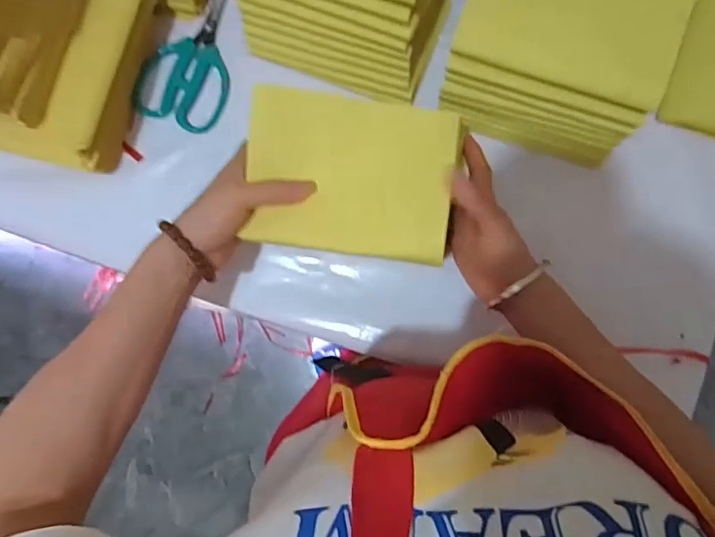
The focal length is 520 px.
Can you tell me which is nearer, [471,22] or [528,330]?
[528,330]

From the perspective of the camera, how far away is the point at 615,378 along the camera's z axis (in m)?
0.36

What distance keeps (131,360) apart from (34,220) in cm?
25.3

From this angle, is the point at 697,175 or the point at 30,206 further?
the point at 30,206

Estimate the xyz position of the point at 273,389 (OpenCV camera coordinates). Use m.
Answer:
(-0.213, 0.309, 1.382)

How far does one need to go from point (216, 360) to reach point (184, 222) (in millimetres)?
1060

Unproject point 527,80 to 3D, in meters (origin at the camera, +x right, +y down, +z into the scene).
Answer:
(0.131, -0.145, 0.389)

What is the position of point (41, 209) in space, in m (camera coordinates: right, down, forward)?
(-0.302, -0.058, 0.522)

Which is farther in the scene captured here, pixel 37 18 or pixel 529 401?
pixel 37 18

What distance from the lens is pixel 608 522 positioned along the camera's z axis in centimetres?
19.3

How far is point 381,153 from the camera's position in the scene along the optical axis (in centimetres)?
41.5

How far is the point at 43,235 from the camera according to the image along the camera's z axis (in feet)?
1.74

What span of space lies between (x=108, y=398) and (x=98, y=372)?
0.02 m

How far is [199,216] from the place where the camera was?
0.40 m

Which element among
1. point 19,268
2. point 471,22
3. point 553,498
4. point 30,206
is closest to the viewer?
point 553,498

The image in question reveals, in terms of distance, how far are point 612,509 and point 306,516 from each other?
0.12 metres

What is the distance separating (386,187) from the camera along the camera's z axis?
41.8 cm

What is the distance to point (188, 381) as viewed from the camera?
1.40m

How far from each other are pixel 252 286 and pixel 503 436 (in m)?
0.30

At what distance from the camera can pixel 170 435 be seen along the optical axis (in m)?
1.39

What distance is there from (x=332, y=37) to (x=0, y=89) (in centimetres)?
25.1

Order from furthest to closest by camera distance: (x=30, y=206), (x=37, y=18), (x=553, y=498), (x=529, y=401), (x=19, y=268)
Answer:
(x=19, y=268)
(x=30, y=206)
(x=37, y=18)
(x=529, y=401)
(x=553, y=498)

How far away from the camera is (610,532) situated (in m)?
0.19
